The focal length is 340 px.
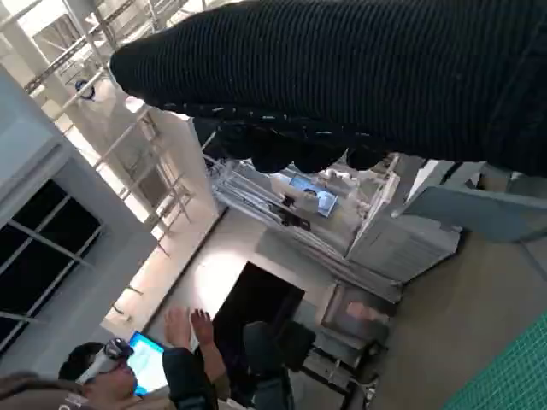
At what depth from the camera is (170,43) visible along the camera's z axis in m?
0.08

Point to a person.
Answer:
(211,360)

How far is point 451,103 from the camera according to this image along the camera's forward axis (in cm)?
5.9
